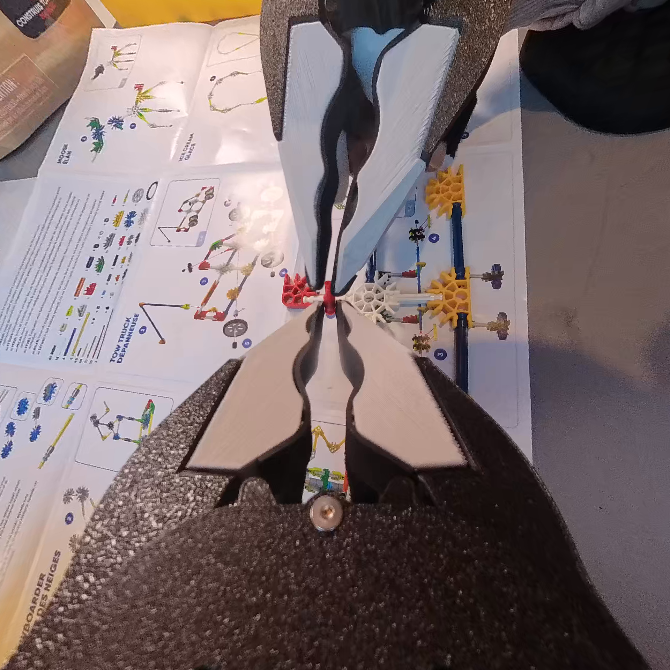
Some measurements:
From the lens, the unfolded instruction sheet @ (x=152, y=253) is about 24 centimeters away.
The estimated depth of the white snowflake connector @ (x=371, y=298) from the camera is 18 centimeters.
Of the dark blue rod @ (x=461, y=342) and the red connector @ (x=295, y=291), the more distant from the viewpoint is the red connector.
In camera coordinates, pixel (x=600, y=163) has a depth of 17 centimeters.
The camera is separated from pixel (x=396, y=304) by 17 centimeters.
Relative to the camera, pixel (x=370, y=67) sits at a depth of 12 centimeters.
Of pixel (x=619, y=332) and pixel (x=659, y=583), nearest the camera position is pixel (x=659, y=583).
